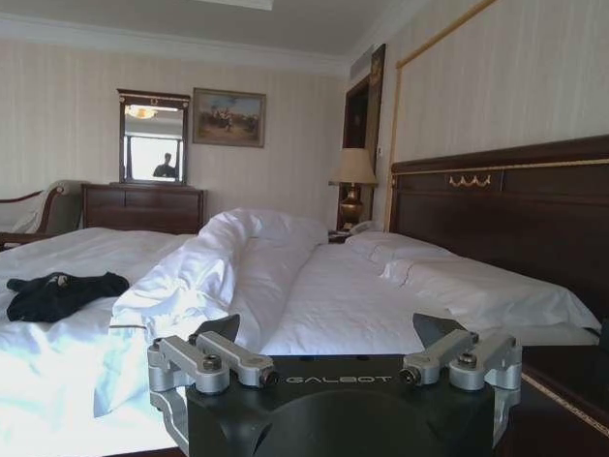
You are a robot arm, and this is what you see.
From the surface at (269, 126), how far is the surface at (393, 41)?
1723 millimeters
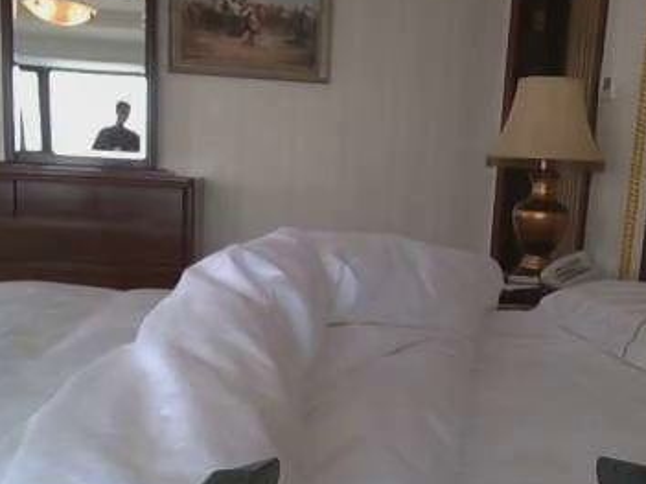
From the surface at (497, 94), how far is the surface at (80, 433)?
3766 millimeters
